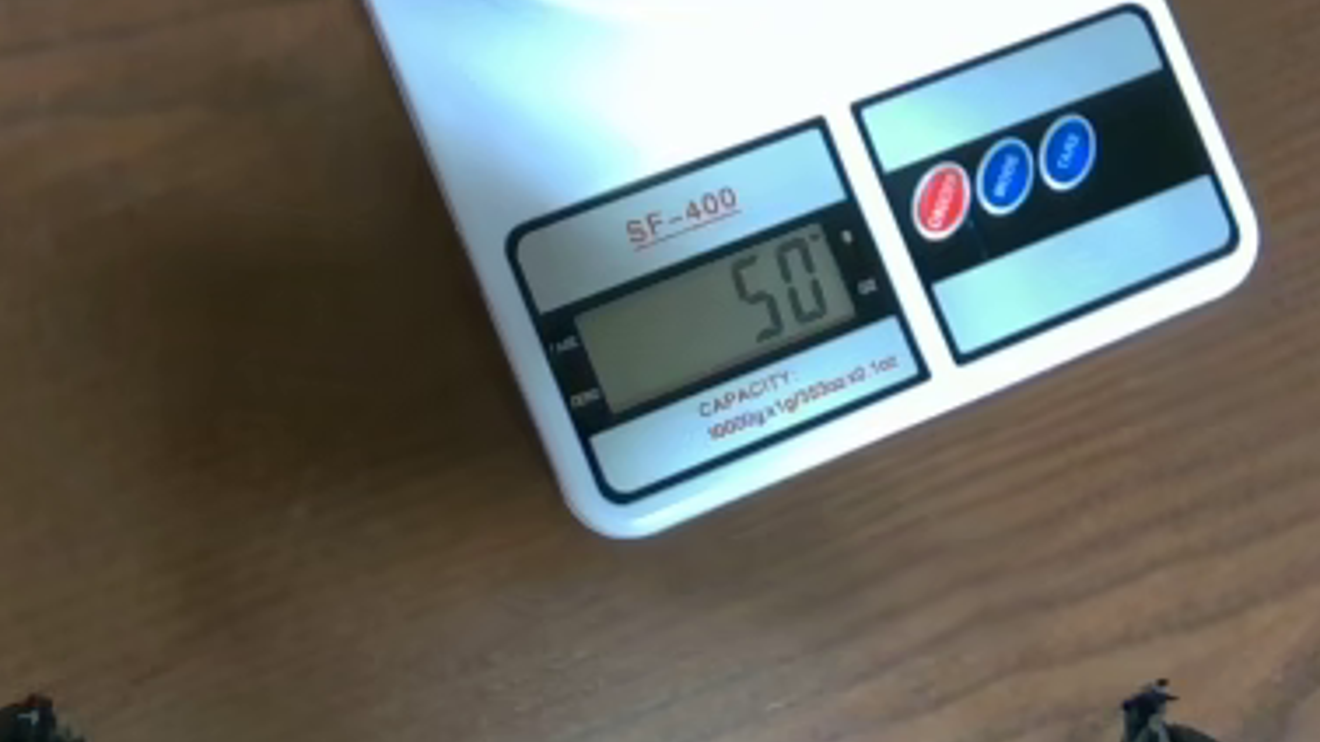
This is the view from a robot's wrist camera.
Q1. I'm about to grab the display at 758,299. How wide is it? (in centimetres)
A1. 2.0 centimetres

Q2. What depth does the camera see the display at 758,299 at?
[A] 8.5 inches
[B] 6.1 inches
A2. A

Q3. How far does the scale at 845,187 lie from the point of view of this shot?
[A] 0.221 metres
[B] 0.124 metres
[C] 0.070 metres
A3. A

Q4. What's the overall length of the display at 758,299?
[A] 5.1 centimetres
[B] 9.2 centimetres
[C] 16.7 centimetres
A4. A

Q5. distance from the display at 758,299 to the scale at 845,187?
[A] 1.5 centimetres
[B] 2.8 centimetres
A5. B

